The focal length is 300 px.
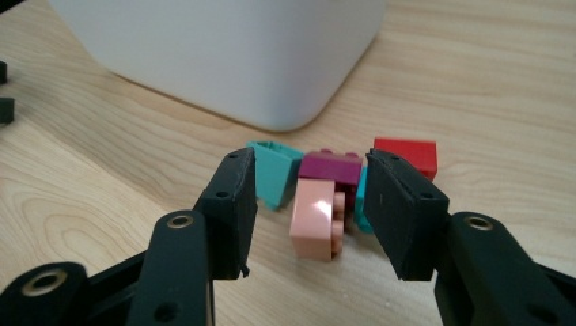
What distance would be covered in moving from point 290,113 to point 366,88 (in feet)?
0.258

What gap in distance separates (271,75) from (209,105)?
0.243 feet

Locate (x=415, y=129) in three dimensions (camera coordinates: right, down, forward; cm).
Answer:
(8.8, -2.3, 20.1)

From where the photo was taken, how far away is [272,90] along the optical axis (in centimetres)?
17.1

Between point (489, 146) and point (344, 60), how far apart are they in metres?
0.108

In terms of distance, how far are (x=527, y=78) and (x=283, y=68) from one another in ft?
0.615

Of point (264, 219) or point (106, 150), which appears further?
point (106, 150)

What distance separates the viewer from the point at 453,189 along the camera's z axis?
17.2 cm

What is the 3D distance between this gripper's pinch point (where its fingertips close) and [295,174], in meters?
0.059

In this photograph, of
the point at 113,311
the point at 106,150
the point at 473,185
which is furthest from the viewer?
the point at 106,150

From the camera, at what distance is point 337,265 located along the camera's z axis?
0.156 metres

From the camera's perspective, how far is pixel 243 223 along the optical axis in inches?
3.37

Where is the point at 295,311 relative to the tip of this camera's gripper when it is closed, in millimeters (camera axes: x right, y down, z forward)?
(-5, 65, 34)

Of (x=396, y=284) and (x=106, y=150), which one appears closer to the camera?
(x=396, y=284)

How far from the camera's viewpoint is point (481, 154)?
183mm

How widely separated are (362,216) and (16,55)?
1.444 feet

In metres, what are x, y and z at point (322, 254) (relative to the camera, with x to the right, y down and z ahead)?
(0.018, 0.046, 0.149)

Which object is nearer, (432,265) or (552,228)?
(432,265)

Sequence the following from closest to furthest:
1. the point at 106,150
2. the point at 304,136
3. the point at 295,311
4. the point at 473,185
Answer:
the point at 295,311, the point at 473,185, the point at 304,136, the point at 106,150

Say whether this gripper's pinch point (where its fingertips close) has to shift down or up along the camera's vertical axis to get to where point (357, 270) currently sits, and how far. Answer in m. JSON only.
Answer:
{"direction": "down", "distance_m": 0.048}

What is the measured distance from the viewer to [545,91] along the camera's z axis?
0.672ft

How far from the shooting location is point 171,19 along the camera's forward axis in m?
0.160

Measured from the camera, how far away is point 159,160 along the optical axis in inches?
8.57

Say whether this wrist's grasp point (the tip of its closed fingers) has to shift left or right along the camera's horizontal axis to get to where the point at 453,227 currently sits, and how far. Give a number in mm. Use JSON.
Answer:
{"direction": "right", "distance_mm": 31}

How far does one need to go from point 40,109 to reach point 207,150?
19.3 centimetres

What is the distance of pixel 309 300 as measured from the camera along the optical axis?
0.148m

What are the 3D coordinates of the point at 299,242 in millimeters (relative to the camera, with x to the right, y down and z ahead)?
(6, 38, 141)
